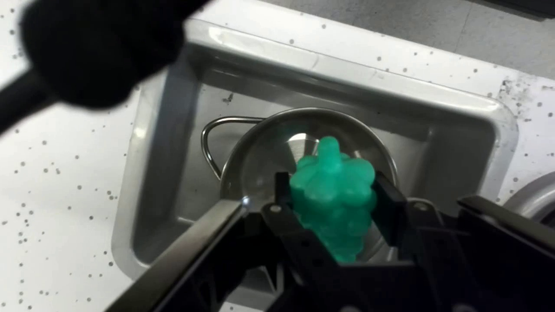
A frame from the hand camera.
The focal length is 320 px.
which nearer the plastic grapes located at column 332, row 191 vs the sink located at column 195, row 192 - the plastic grapes
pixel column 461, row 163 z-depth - 9.2 inches
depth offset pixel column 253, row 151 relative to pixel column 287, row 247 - 5.4 inches
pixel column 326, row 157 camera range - 5.5 inches
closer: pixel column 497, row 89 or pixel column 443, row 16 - pixel column 497, row 89
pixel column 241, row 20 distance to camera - 7.8 inches
